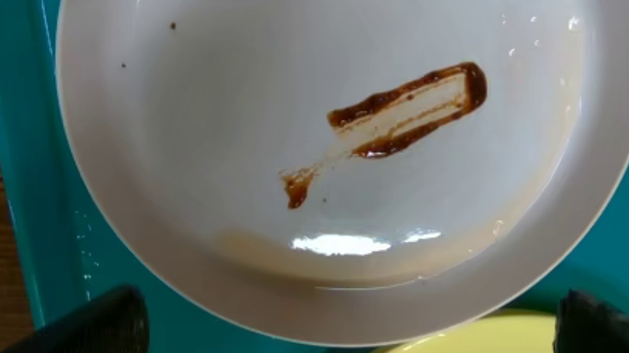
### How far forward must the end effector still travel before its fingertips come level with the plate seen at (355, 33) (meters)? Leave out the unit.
0.093

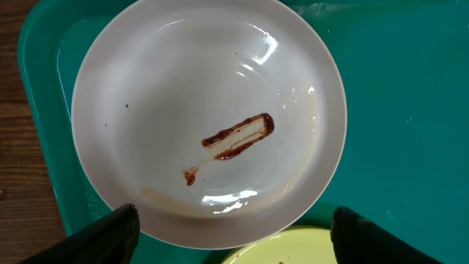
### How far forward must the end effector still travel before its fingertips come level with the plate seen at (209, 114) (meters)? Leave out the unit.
0.093

